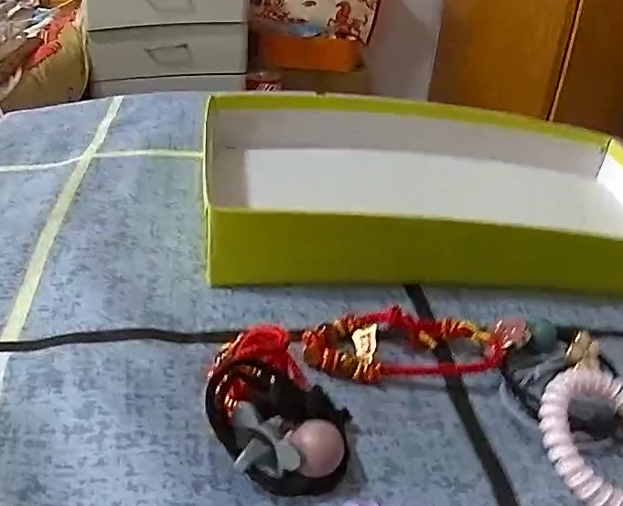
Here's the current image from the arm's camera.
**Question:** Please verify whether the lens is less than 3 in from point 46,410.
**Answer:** Nope.

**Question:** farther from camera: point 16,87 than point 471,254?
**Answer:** Yep.

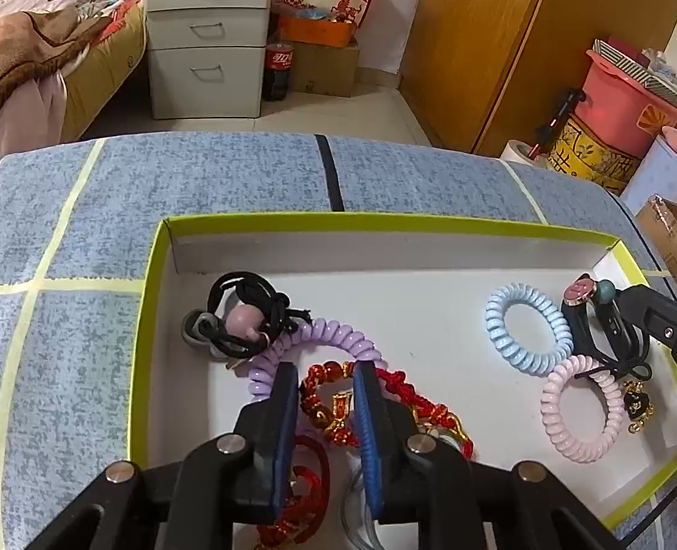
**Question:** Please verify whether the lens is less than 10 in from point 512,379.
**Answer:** Yep.

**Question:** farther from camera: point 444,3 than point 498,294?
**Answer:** Yep.

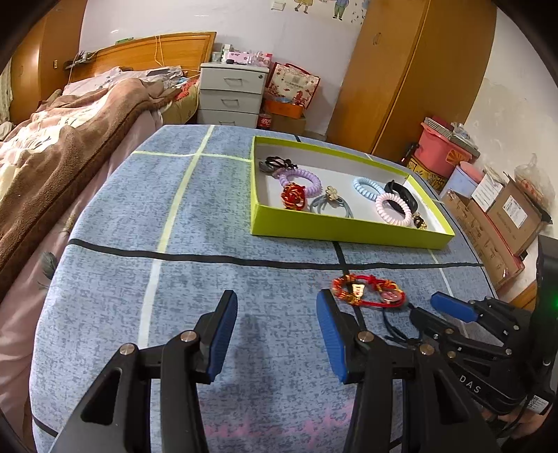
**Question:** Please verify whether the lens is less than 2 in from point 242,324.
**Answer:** Nope.

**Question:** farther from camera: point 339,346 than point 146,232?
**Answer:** Nope.

